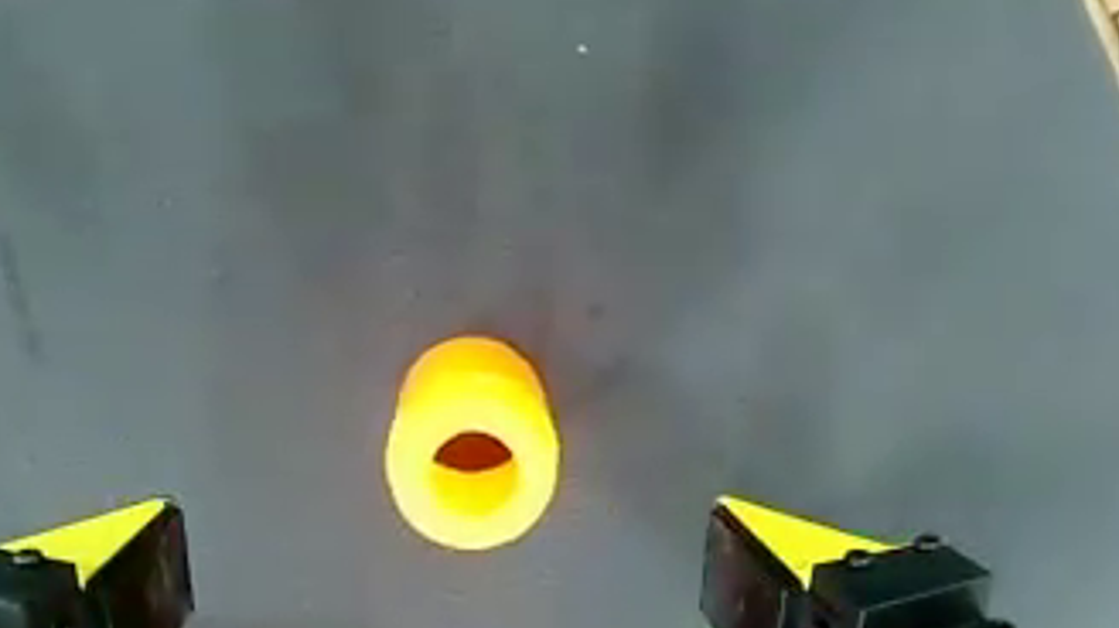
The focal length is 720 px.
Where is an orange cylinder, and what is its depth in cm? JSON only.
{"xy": [469, 455], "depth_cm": 11.7}
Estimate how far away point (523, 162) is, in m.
0.16
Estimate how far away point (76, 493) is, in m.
0.16
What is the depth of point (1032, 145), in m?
0.15
